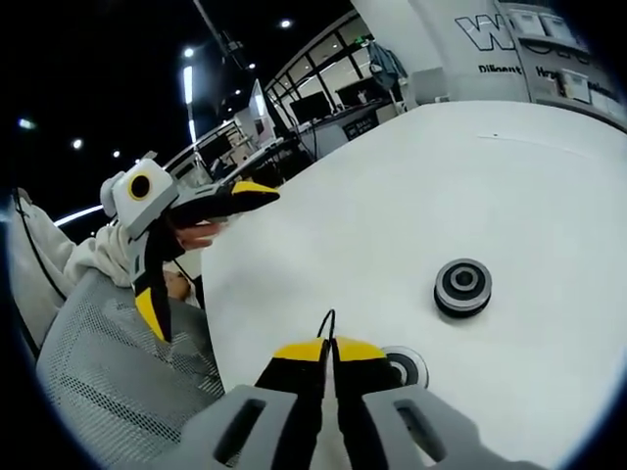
Which is nearer to the camera, would you say: point (265, 343) or point (412, 171)?
Point (265, 343).
Which is closer to the camera if you compare point (248, 123) and point (350, 65)?
Point (350, 65).
Can you estimate how far point (391, 106) is from point (265, 343)?
Approximately 103.4 inches.
Calculate the distance from point (412, 171) to point (350, 65).
Approximately 153.4 inches.
Report the depth value at point (391, 106).
Approximately 78.3 inches.
Point (236, 330) — depth?
Approximately 8.0 inches.
Does point (299, 261) sit beyond the 4 inches mark from the camera? (yes/no)
Yes.
Any idea how far point (236, 330) is from point (248, 123)?
Approximately 221.3 inches.
